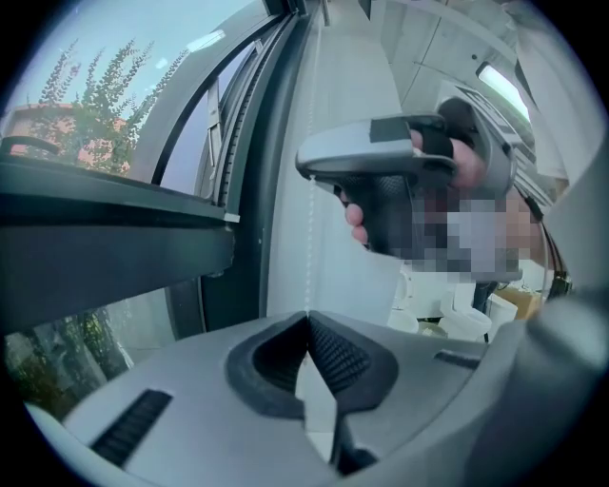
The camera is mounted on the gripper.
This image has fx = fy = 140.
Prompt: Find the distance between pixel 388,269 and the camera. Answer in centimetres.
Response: 22.6

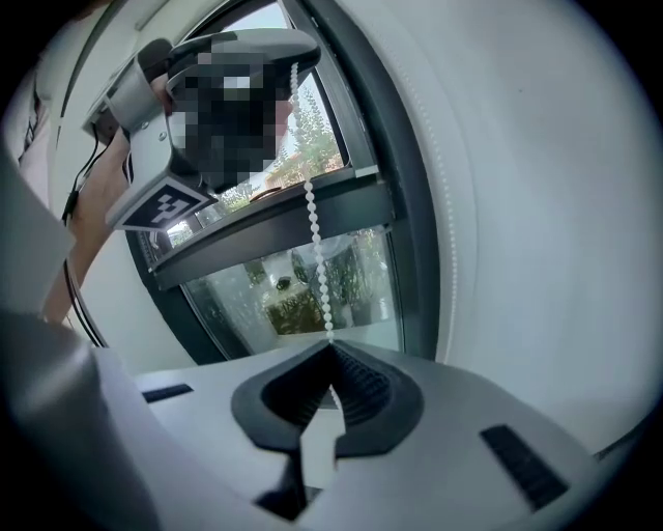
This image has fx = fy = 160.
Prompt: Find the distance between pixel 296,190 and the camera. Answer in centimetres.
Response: 21.7

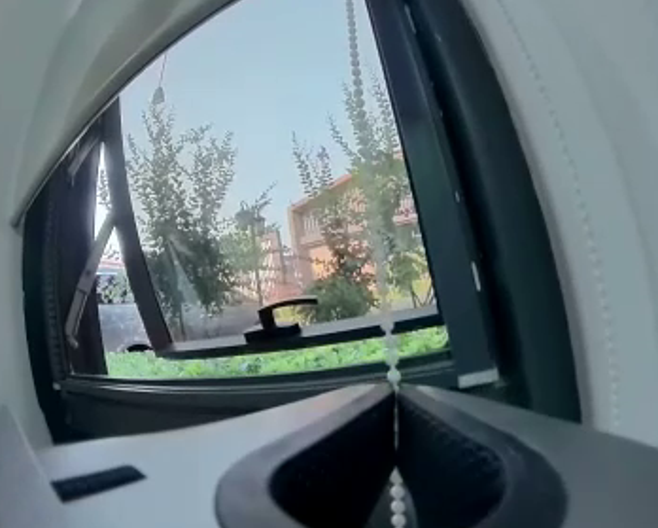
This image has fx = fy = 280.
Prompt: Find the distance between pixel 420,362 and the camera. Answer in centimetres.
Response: 23.0

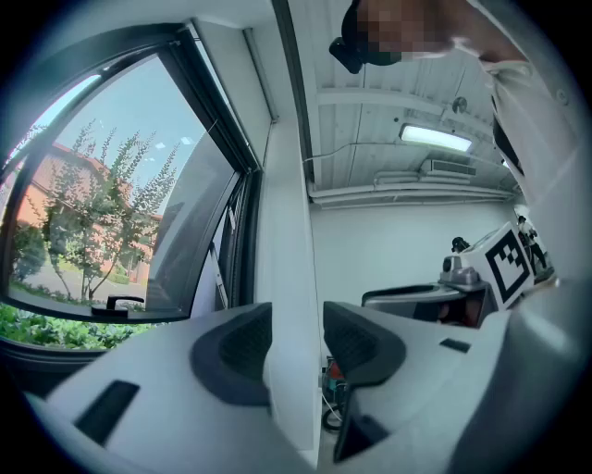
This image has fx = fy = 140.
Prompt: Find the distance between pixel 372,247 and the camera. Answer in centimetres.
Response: 204.2

